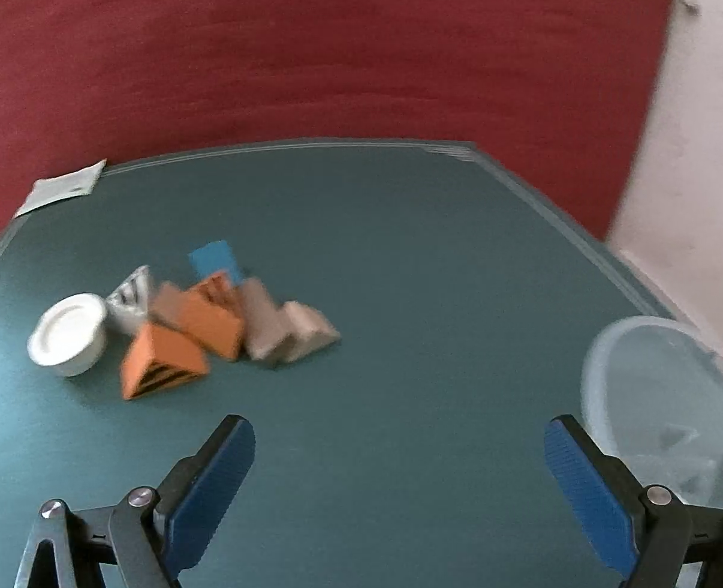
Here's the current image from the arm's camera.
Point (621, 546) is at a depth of 47 mm.
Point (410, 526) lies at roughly 136 mm from the camera.
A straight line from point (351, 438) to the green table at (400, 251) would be 171 mm long.
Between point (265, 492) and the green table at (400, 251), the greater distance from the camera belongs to the green table at (400, 251).
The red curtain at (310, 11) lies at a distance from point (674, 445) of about 607 mm.
